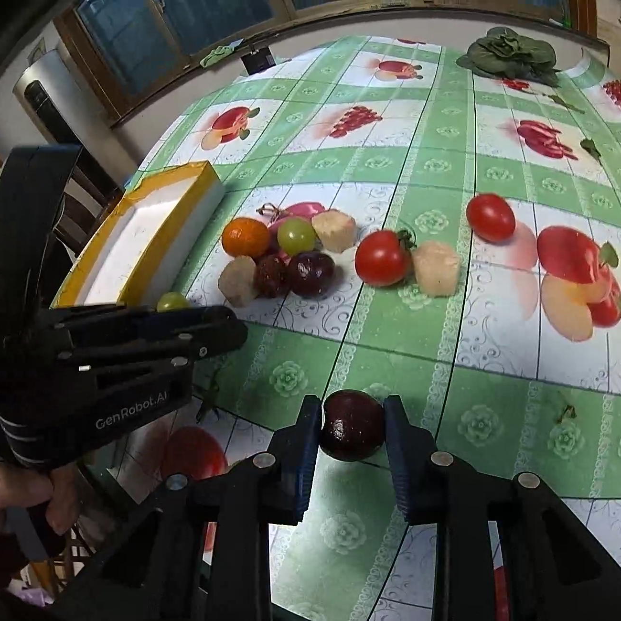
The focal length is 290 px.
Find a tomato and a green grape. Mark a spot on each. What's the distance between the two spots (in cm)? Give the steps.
Tomato: at (489, 214), depth: about 15.2 cm
Green grape: at (295, 233), depth: about 18.0 cm
Gap across the image: about 11.8 cm
Depth gap = 18.0 - 15.2 = 2.8 cm
Distance = sqrt(gap across the image^2 + depth gap^2) = sqrt(11.8^2 + 2.8^2) = 12.1 cm
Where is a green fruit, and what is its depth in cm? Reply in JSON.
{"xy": [173, 300], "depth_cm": 18.5}
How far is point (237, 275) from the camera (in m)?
0.18
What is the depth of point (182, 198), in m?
0.20
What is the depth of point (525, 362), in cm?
13.3
